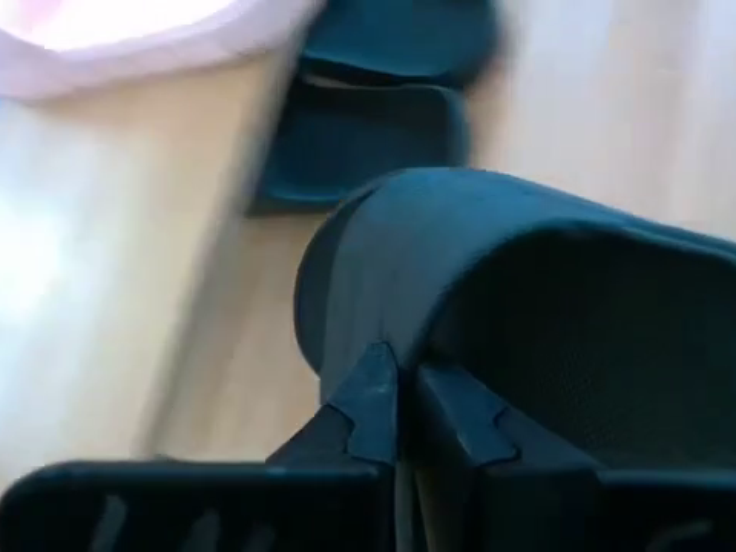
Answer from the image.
Input: If you measured straight from point (239, 302) to point (614, 36) with a ruler, what would you get in cm? Tell me briefly.
Output: Approximately 29.0 centimeters.
Input: What's the distance from my viewpoint to point (591, 390) in cm? Answer in a sentence.
Output: Its depth is about 13.9 centimeters.
Input: Tell me the distance from the viewpoint to point (267, 411). (in cm) Tell me briefly.
Output: Estimated at 31.8 centimeters.
Input: Point (557, 328) vs point (239, 302): is the first one farther from the camera? Write 1 for yes and 0 for no.
Output: 0
Input: What's the distance to point (693, 509) from the camera position in cm? Tell me briefly.
Output: 3.6 centimeters from the camera.
Input: Who's closer to the camera, point (614, 36) or point (89, 453)? Answer in a sentence.
Output: Point (89, 453) is closer to the camera.
Input: Point (89, 453) from point (557, 328), distance in cm? Tell me briefly.
Output: 16.9 centimeters
